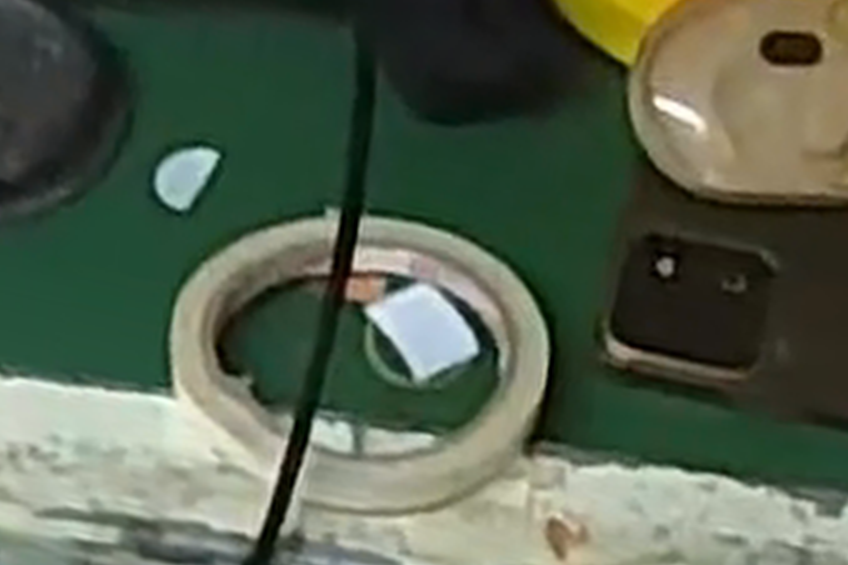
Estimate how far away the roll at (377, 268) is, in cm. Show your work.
Endpoints: (169, 361), (553, 361)
Physical span ~ 10.1 cm
Apparent span = 553 - 169 = 384 px
Focal length ~ 2000 px
Depth = focal length * physical span / apparent span = 2000 * 10.1 / 384 = 52.6 cm
